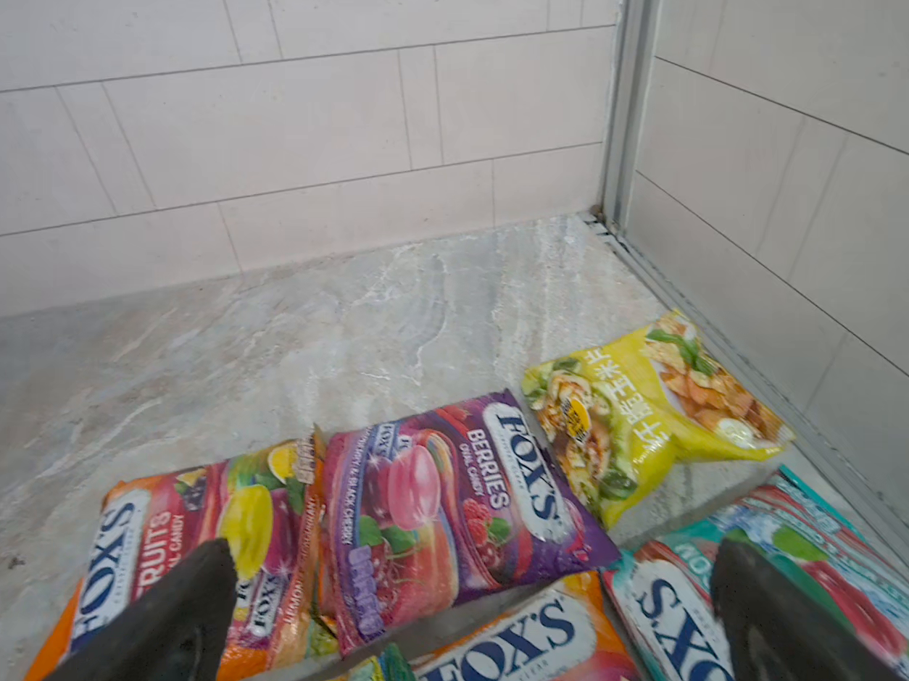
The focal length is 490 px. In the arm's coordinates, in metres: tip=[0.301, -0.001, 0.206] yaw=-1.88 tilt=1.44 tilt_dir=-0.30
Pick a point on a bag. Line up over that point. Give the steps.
Bag: at (554, 646)
Going straight down, the gripper lands: below the picture
Gap right in the picture ≈ 0.031 m
Gap up in the picture ≈ 0.052 m
Picture right, in the arm's axes = (cos(yaw), sin(yaw)) = (cos(-1.88), sin(-1.88)) = (-0.304, -0.953)
Picture up, in the arm's axes = (-sin(yaw), cos(yaw)) = (0.953, -0.304)
Move = gap right × picture right + gap up × picture up = 0.031 × (-0.304, -0.953) + 0.052 × (0.953, -0.304) = (0.040, -0.045) m
New position = tip + move = (0.301, -0.001) + (0.040, -0.045) = (0.341, -0.046) m
Distance to move = √(0.040² + (-0.045)²) = 0.060 m
Lined up already (within 0.02 m)? 0.060 ≥ 0.02, so no
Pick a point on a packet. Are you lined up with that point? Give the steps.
Packet: at (452, 516)
Going straight down, the gripper lands: below the picture
Gap right in the picture ≈ -0.018 m
Gap up in the picture ≈ 0.111 m
Picture right, in the arm's axes = (cos(yaw), sin(yaw)) = (cos(-1.88), sin(-1.88)) = (-0.304, -0.953)
Picture up, in the arm's axes = (-sin(yaw), cos(yaw)) = (0.953, -0.304)
Move = gap right × picture right + gap up × picture up = -0.018 × (-0.304, -0.953) + 0.111 × (0.953, -0.304) = (0.111, -0.017) m
New position = tip + move = (0.301, -0.001) + (0.111, -0.017) = (0.412, -0.018) m
Distance to move = √(0.111² + (-0.017)²) = 0.112 m
Lined up (within 0.02 m)? 0.112 ≥ 0.02, so no
